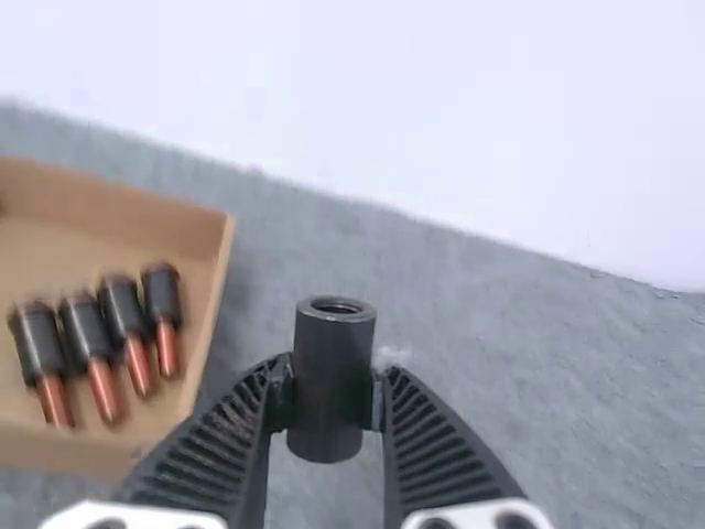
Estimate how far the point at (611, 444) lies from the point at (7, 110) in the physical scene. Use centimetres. 60.1 centimetres.
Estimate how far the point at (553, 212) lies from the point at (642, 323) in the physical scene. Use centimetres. 14.5 centimetres.
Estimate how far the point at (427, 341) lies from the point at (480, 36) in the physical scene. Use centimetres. 27.1 centimetres.
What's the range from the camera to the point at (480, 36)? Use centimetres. 44.0 centimetres.
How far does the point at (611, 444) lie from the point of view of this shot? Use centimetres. 38.0 centimetres.
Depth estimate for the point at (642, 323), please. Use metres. 0.505 metres.
